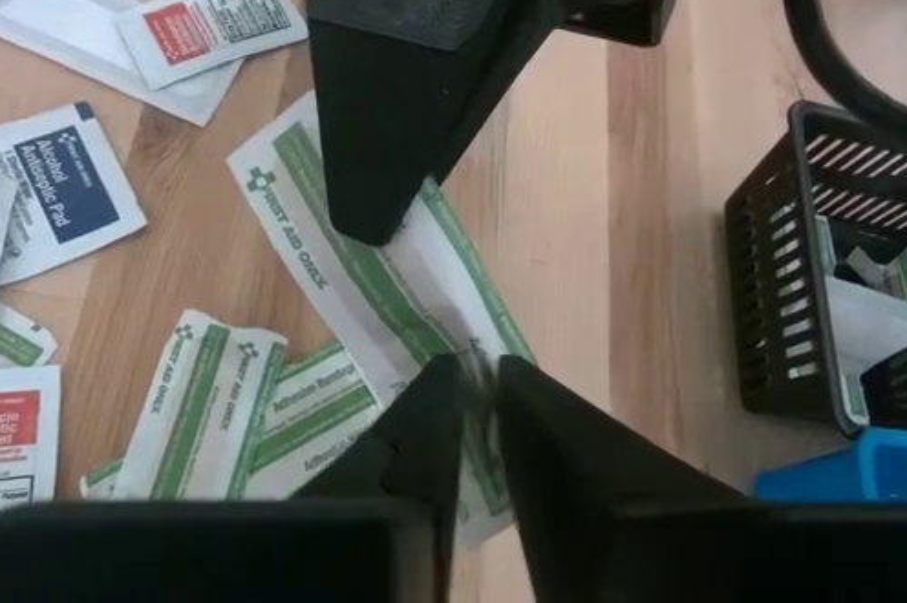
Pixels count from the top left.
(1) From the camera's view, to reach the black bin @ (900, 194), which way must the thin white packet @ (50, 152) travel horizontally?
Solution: right
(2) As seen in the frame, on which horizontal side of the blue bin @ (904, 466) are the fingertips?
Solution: left
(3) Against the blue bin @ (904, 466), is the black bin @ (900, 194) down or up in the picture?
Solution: up
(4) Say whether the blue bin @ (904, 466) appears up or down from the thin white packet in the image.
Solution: down
